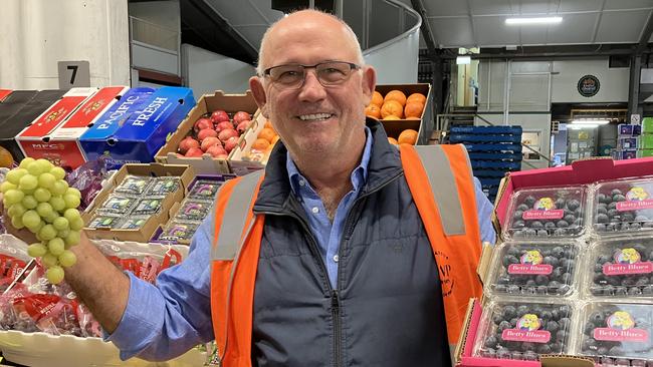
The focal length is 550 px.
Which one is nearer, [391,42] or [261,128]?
[261,128]

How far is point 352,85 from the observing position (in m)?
1.43

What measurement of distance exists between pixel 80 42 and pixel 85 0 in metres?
0.30

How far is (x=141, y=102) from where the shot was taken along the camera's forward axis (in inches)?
126

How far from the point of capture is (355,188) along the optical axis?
55.9 inches

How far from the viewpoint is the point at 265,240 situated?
4.63 ft

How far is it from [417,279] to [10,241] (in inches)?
77.8

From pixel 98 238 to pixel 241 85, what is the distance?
1141 cm

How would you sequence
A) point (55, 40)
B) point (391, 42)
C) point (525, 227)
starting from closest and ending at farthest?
point (525, 227) → point (55, 40) → point (391, 42)

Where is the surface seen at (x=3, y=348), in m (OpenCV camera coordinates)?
(-1.26, 0.64, 2.14)

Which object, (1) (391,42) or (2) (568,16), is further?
(2) (568,16)

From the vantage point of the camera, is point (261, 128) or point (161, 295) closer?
point (161, 295)

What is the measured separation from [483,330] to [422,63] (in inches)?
629

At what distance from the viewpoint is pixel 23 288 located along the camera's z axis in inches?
88.0

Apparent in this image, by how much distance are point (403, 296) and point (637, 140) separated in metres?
12.3

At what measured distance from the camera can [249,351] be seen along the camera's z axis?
1.36 m

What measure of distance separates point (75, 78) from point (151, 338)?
9.97 ft

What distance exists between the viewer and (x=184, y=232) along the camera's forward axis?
2.46 meters

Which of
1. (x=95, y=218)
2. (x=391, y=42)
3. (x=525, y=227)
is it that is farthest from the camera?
(x=391, y=42)

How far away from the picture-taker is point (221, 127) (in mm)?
3143

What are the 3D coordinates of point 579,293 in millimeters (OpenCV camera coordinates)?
(504, 220, 1099)

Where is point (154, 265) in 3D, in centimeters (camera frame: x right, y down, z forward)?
(-70, 33, 223)

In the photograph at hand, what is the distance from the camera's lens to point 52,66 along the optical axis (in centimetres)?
407
